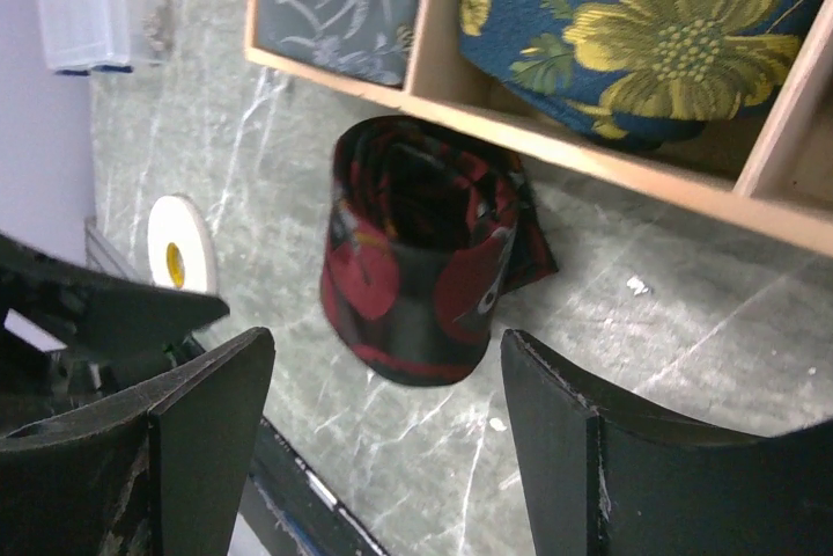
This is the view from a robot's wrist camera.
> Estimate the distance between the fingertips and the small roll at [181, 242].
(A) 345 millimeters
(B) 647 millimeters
A
